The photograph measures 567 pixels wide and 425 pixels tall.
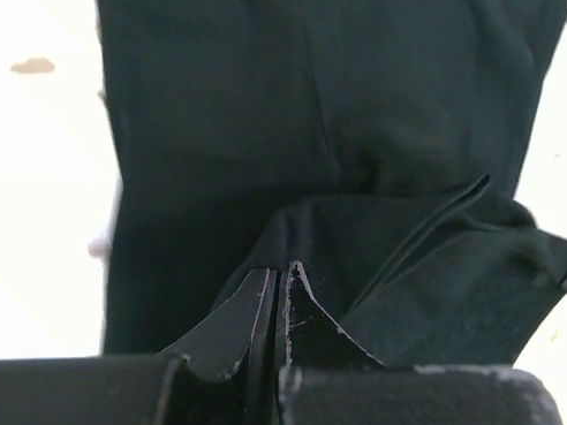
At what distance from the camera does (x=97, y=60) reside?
0.549 ft

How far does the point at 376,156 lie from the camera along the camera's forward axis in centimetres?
22.8

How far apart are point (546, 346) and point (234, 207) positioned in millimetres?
311

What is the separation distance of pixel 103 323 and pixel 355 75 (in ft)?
0.52

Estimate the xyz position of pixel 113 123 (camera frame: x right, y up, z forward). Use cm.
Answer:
(-6.5, 3.4, 17.5)

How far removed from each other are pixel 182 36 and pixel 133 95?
3.0cm

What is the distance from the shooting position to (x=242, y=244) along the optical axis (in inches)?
8.19

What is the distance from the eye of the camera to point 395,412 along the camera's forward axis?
0.03 metres

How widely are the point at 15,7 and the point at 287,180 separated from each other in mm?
123

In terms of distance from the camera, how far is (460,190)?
0.803 feet

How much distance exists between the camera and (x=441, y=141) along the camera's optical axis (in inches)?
9.66

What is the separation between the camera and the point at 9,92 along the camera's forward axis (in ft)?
0.52

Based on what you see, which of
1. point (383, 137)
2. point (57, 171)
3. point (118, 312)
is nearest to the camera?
point (57, 171)

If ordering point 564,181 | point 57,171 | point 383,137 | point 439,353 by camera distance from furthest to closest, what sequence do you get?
point 564,181 > point 439,353 > point 383,137 > point 57,171

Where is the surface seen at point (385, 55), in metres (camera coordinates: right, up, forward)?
(0.051, 0.078, 0.217)

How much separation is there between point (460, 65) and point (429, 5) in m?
0.04

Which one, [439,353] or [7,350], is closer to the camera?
[7,350]

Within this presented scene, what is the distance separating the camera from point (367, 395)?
0.03 metres

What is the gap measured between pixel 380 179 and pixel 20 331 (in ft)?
0.57

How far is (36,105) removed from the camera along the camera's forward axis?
0.533 feet

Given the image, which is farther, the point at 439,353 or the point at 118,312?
the point at 439,353

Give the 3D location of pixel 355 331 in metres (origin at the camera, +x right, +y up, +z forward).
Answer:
(0.036, -0.059, 0.226)

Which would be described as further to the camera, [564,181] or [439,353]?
[564,181]
